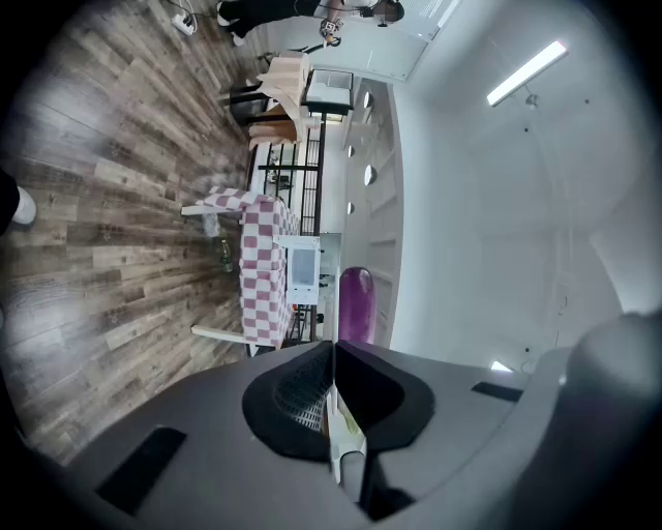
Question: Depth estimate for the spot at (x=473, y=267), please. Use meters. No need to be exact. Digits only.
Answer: 2.22

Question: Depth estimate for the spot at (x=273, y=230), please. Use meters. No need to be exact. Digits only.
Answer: 0.87

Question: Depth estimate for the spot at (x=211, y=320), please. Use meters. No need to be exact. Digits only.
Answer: 1.24

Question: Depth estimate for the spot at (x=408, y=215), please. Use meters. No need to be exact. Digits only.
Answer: 2.06

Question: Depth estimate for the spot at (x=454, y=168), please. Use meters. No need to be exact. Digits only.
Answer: 2.06

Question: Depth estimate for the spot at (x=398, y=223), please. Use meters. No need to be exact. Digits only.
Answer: 2.15

